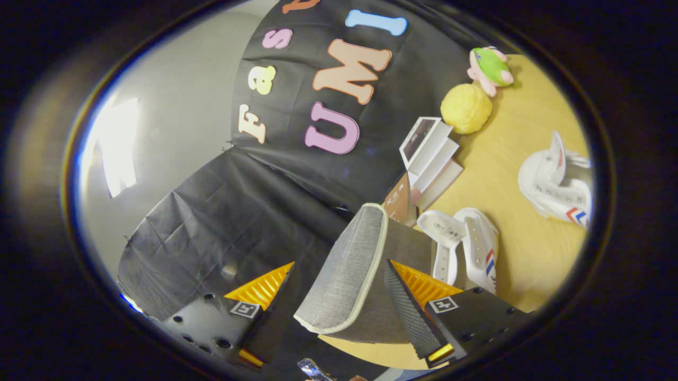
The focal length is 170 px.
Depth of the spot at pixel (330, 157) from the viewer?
40.0 inches.
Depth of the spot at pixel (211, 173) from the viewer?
40.6 inches.
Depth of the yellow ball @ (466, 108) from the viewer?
10.9 inches.
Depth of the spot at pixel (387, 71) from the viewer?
21.9 inches.
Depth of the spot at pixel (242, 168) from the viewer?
45.6 inches.
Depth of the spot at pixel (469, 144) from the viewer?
13.8 inches.
